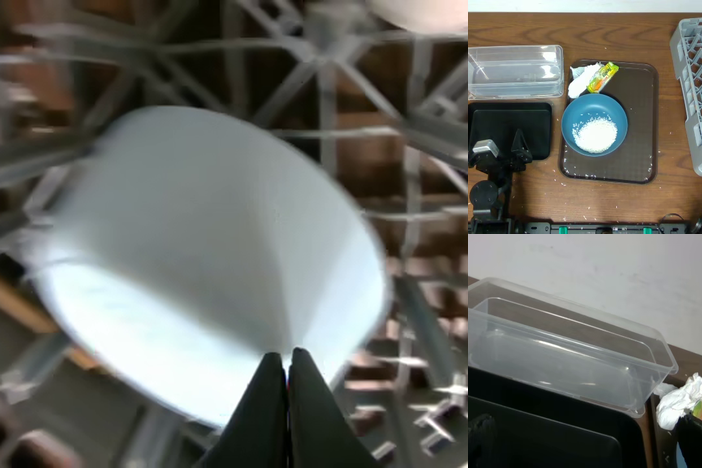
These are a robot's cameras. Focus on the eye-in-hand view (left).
more distant of the surface at (256, 403) / the pale bowl near (205, 260)	the pale bowl near (205, 260)
less depth (the surface at (207, 91) vs the surface at (432, 295))	the surface at (207, 91)
the pale bowl near (205, 260) distance from the surface at (137, 300)	2.2 cm
distance camera to the surface at (32, 283)	23.1 cm
the surface at (365, 277) observed depth	12.0 cm
sensor-to-surface at (138, 319) distance	12.0 cm
the surface at (137, 300) depth from viewpoint	11.7 cm
distance between the surface at (207, 91) and the surface at (32, 283)	13.6 cm
